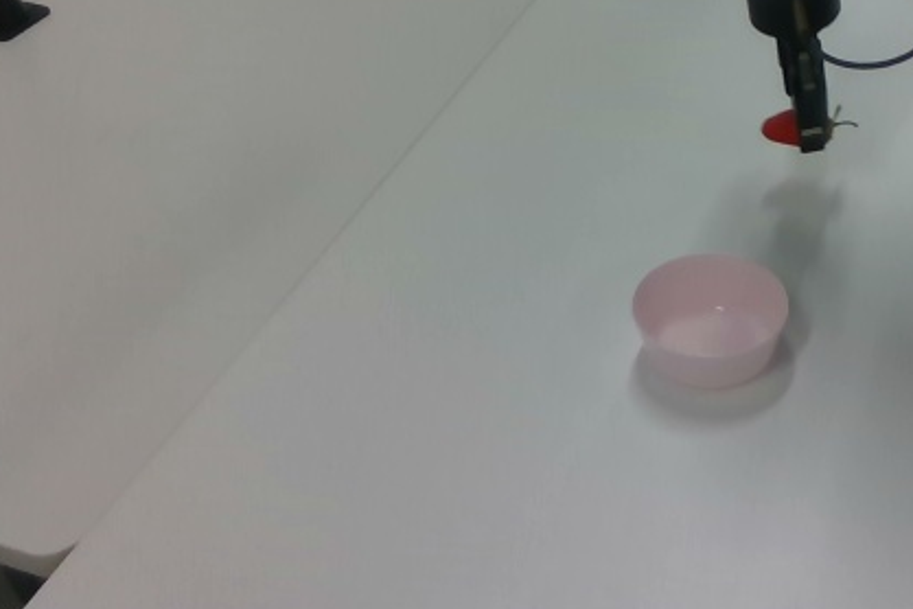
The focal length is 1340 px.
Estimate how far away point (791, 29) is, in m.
1.044
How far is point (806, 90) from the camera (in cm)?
104.6
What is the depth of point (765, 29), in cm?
105.5
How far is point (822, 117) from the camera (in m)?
1.075
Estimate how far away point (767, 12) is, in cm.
104.1
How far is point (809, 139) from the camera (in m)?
1.118
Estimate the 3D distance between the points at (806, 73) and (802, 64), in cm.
0.9
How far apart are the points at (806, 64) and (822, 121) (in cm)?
5.2
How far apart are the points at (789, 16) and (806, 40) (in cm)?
2.7
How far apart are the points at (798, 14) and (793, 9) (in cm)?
0.5
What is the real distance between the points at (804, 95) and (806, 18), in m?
0.060
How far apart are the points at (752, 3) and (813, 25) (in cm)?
5.1
